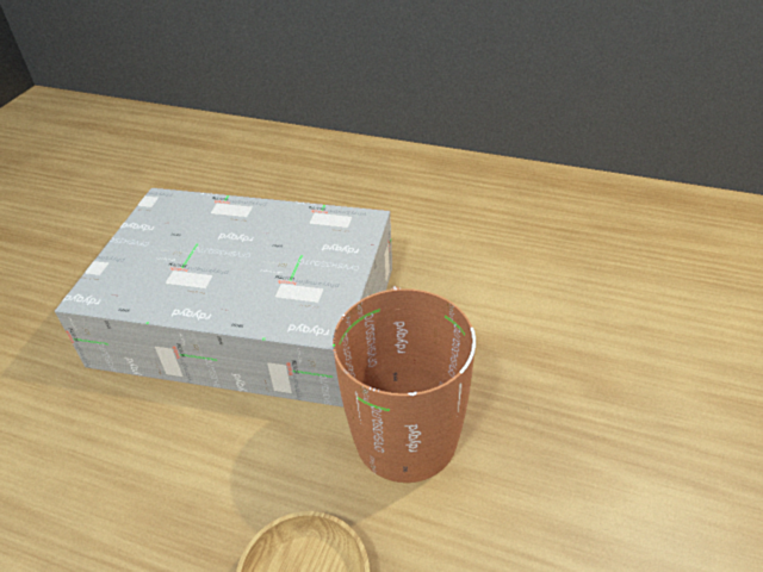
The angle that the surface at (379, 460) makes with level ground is 84°.
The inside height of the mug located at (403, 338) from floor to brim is 11.9 cm.
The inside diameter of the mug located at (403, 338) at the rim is 9.7 cm.
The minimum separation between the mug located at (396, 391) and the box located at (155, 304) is 0.7 cm.
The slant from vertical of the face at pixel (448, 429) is 4°.
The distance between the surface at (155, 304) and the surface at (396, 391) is 21.9 cm.
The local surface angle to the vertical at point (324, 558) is 90°.
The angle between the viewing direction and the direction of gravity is 46°.
